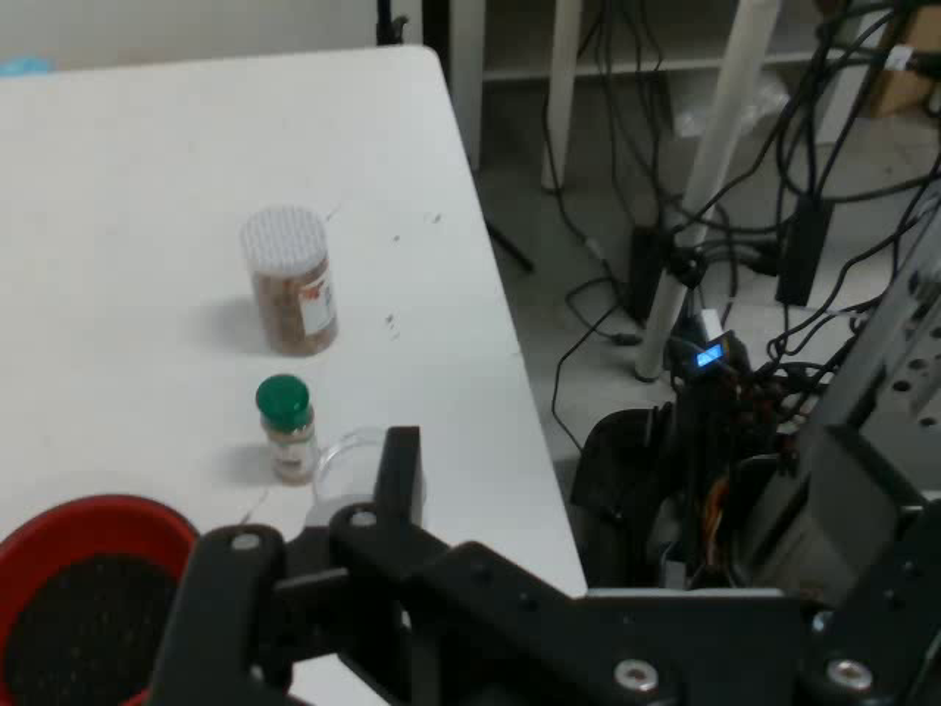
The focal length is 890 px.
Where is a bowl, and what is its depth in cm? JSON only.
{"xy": [87, 528], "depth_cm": 61.5}
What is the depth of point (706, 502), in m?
0.954
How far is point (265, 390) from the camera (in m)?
0.614
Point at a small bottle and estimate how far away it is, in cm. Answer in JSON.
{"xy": [285, 428], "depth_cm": 61.9}
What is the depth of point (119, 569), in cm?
61.7
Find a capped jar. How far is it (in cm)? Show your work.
Location: (291, 280)
Edges: (253, 286), (330, 275)
Span in the image = sqrt((330 - 253)**2 + (286 - 275)**2) = 78 px
Physical span ~ 6.1 cm
Distance = focal length * physical span / span in the image = 890 * 6.1 / 78 = 69.6 cm
